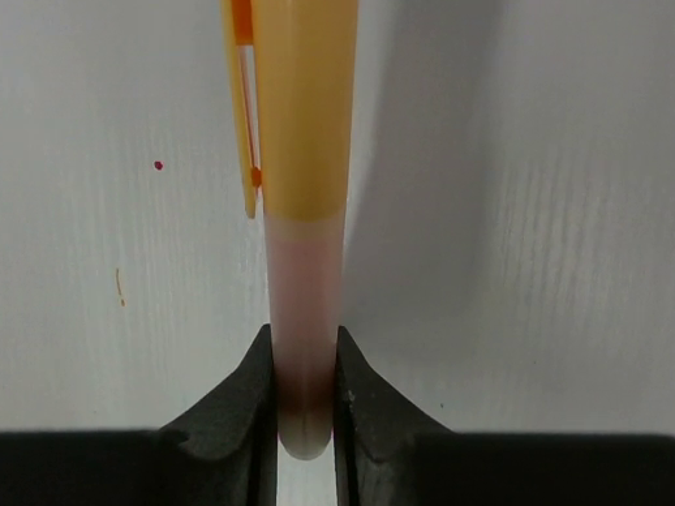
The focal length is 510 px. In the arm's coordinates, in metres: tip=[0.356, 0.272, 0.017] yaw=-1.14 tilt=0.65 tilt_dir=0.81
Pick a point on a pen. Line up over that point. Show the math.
Pen: at (291, 7)
Where the gripper would land: (313, 327)
Offset right in the picture ≈ 0.017 m (measured in the arm's xy plane; from this camera angle, the point appears left of the landing spot)
Offset up in the picture ≈ 0.075 m
Picture right, in the arm's axes = (cos(yaw), sin(yaw)) = (cos(-1.14), sin(-1.14)) = (0.418, -0.909)
Picture up, in the arm's axes = (-sin(yaw), cos(yaw)) = (0.909, 0.418)
Move = offset right × picture right + offset up × picture up = 0.017 × (0.418, -0.909) + 0.075 × (0.909, 0.418) = (0.075, 0.016) m
Target = tip + move = (0.356, 0.272) + (0.075, 0.016) = (0.431, 0.288) m
Length of the move = √(0.075² + 0.016²) = 0.077 m
Lined up already (within 0.02 m)? 0.077 ≥ 0.02, so no
